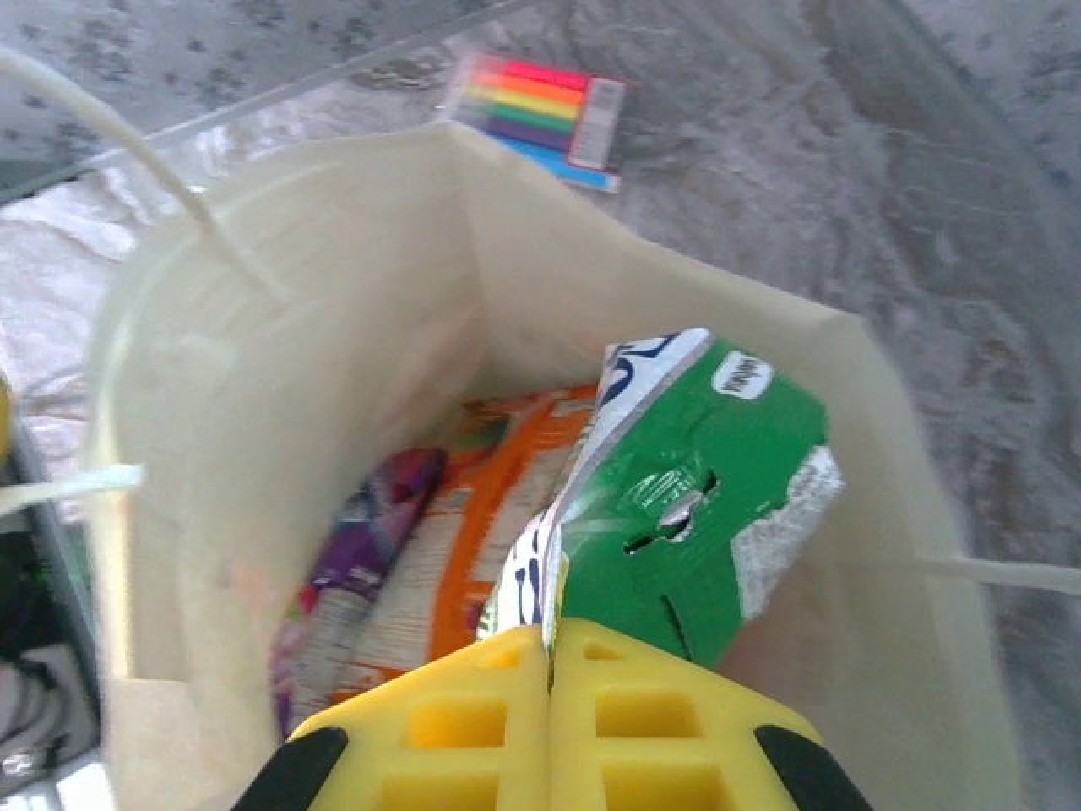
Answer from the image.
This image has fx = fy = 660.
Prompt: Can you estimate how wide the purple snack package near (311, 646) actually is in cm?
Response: 2.8

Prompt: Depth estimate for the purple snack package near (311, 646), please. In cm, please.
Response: 25.7

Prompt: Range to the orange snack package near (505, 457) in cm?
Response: 27.3

